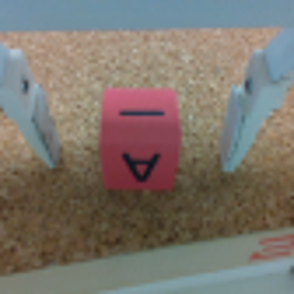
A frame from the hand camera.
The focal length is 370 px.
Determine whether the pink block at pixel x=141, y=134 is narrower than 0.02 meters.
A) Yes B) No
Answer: B
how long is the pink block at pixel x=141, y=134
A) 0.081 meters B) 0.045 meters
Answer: B
